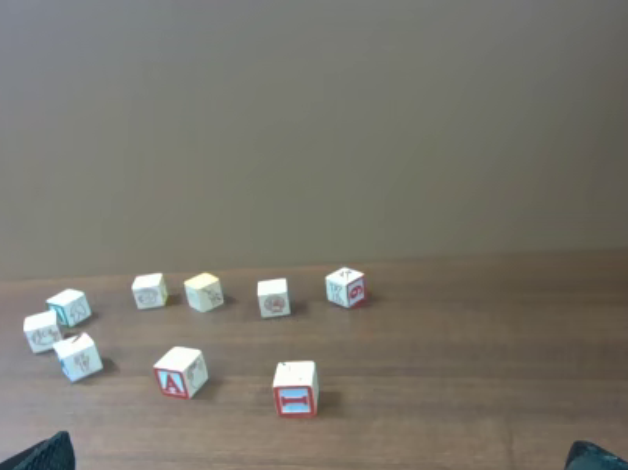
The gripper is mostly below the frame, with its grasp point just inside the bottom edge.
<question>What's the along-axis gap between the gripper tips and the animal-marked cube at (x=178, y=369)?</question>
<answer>Approx. 0.268 metres.</answer>
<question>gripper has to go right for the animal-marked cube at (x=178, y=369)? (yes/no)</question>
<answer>no</answer>
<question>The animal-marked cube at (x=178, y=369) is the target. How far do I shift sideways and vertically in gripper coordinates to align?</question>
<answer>Left: 0.114 metres and down: 0.163 metres.</answer>
